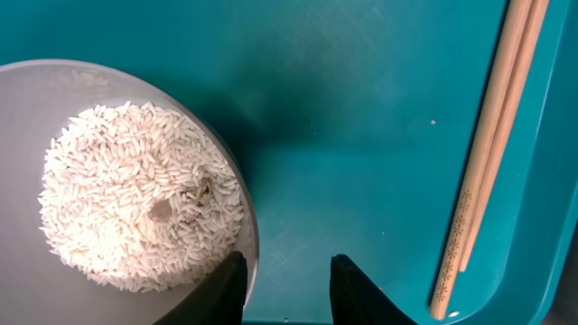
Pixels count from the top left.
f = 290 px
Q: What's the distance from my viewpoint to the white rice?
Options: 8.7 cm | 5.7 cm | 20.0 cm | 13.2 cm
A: 13.2 cm
